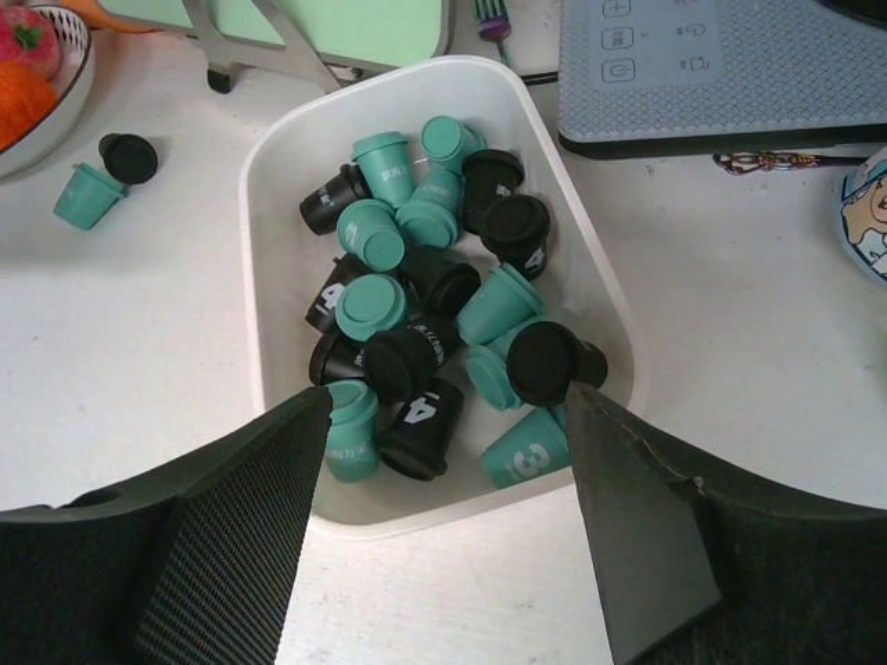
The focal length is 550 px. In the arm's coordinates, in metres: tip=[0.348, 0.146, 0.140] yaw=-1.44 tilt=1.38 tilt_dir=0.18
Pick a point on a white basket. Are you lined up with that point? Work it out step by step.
White basket: pixel (287, 262)
Spot straight below the gripper: (491, 486)
Error right in the picture ≈ -0.113 m
Error up in the picture ≈ 0.130 m
Picture right, in the arm's axes = (cos(yaw), sin(yaw)) = (cos(-1.44), sin(-1.44)) = (0.130, -0.991)
Picture up, in the arm's axes = (-sin(yaw), cos(yaw)) = (0.991, 0.130)
Move = error right · picture right + error up · picture up = -0.113 · (0.130, -0.991) + 0.130 · (0.991, 0.130) = (0.114, 0.129) m
New position = tip + move = (0.348, 0.146) + (0.114, 0.129) = (0.462, 0.275) m
Length of the move = √(0.114² + 0.129²) = 0.172 m
Lined up (within 0.02 m)? 0.172 ≥ 0.02, so no
